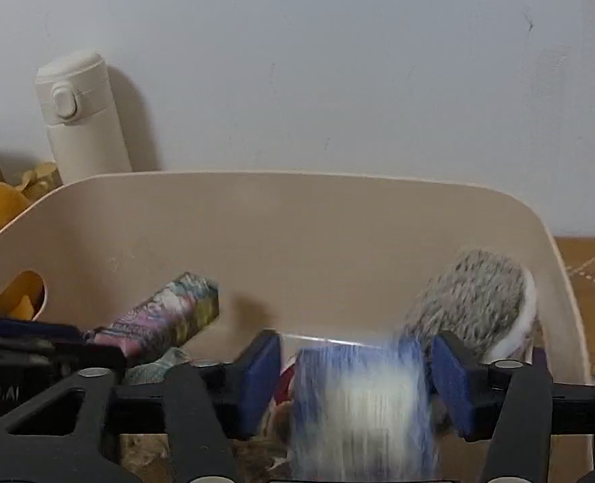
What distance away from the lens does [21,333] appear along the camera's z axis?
0.644 feet

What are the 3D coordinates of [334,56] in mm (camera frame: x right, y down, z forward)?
(25, -139, 362)

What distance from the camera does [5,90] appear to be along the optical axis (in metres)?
0.45

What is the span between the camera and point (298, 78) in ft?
1.24

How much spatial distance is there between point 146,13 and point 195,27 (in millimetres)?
47

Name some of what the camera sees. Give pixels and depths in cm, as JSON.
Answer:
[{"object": "blue-and-white tissue pack", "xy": [364, 404], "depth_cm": 11.8}]

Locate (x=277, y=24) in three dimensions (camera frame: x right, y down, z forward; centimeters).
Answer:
(-1.8, -16.3, 35.7)

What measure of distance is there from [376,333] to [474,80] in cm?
19.7

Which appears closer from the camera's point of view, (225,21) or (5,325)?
(5,325)

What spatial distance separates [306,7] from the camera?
0.34 m

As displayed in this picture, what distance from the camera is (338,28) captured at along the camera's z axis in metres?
0.35

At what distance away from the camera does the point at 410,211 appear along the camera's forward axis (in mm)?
262

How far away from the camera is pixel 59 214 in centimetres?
30.6

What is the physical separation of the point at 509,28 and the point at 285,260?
22.5cm

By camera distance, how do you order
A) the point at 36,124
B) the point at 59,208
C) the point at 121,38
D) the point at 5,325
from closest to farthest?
the point at 5,325
the point at 59,208
the point at 121,38
the point at 36,124

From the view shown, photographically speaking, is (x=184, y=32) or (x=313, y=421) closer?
(x=313, y=421)

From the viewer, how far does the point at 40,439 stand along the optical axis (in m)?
0.07

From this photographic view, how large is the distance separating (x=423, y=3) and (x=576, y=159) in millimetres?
174
